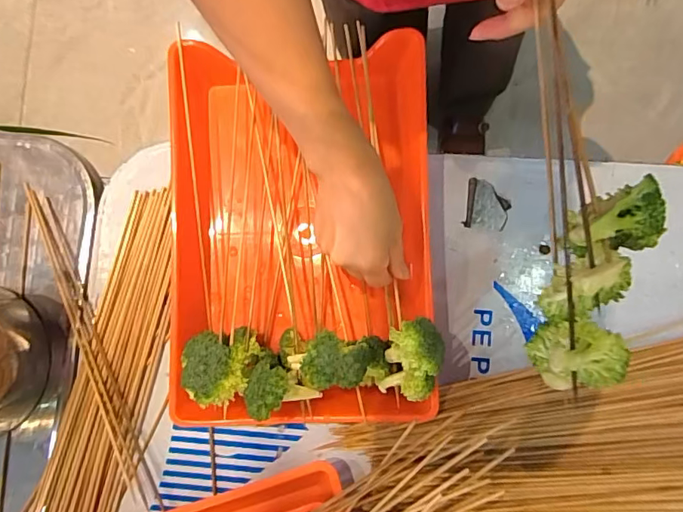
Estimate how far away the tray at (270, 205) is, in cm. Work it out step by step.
Opposite edges: (401, 32), (399, 422)
Actual size ≈ 34.5 cm
Size in pixels = √((401 - 399)² + (422 - 32)²) = 390 px
Focal length ≈ 500 px
Distance from the camera = focal length × actual size / size in pixels = 500 × 34.5 / 390 = 44.2 cm
